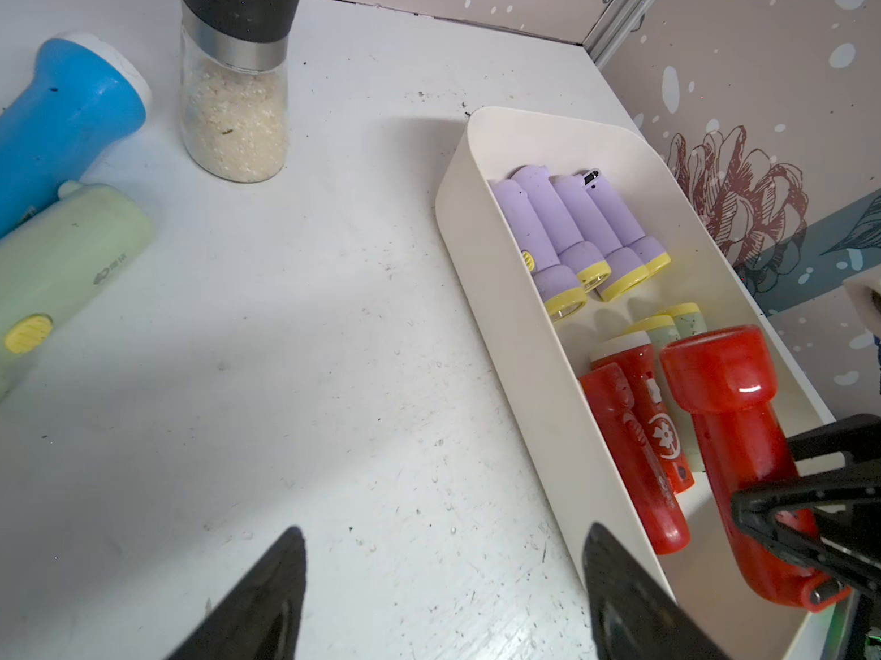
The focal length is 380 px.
Is the cream-white shallow plastic tray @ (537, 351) located on the left relative to the gripper in this image? No.
Looking down the gripper's axis, how far ahead of the tips is the cream-white shallow plastic tray? (in cm) Approximately 13.9cm.
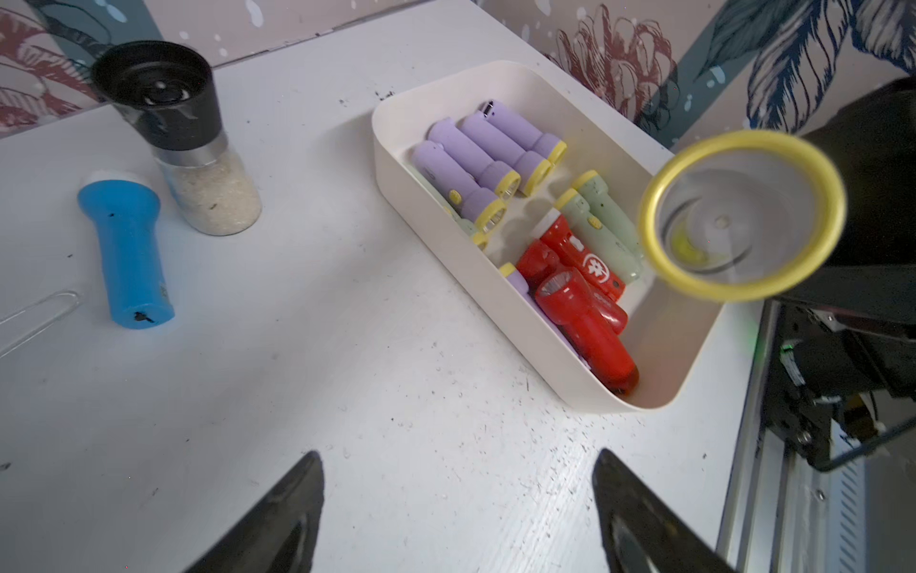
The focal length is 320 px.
Is the cream-white shallow plastic tray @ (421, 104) located on the left relative to the gripper in this image? Yes.
Looking down the gripper's axis, how far ahead of the tips is the red flashlight @ (564, 297)? (in cm) Approximately 18.6cm.
